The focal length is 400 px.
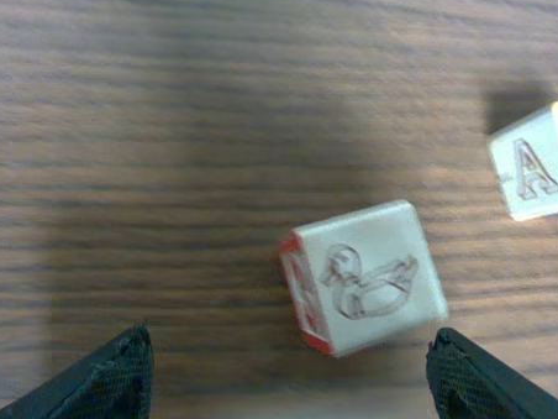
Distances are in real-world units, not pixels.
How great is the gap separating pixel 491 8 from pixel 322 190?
0.107 m

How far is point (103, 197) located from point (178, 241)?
0.025 metres

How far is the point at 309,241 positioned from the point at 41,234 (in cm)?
7.4

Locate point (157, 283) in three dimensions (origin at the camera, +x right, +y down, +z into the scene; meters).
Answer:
(-0.034, 0.021, 0.114)

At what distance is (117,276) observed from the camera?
0.113m

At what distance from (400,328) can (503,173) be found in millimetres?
79

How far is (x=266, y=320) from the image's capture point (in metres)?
0.117

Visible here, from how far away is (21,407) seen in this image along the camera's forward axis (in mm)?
60

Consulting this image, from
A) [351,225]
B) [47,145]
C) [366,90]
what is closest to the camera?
[351,225]

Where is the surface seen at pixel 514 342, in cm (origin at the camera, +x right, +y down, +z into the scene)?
(7.8, 4.4, 12.9)

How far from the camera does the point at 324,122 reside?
13.3cm

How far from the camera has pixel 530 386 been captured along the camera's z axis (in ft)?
0.212

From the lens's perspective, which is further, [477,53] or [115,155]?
[477,53]

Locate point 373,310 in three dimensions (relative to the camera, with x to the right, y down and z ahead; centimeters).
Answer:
(2.2, 2.3, 9.2)

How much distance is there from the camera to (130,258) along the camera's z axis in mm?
114

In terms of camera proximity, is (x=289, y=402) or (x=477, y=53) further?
(x=477, y=53)

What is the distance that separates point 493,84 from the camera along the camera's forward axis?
148 millimetres

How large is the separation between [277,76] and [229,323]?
3.15 inches

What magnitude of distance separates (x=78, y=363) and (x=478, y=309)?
117 millimetres

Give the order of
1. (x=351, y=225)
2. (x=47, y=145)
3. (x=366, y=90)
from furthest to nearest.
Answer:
(x=366, y=90)
(x=47, y=145)
(x=351, y=225)

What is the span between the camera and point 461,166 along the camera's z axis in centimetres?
13.9

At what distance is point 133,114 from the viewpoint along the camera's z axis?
12.2 cm
